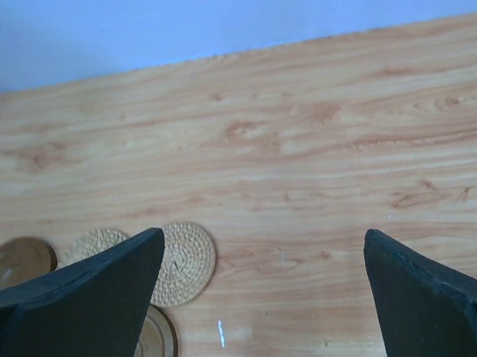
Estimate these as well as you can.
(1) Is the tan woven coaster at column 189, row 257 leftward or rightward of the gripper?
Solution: Left
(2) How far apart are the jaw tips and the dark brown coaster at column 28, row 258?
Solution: 41.5 centimetres
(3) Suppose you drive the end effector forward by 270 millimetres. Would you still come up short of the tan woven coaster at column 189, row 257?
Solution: No
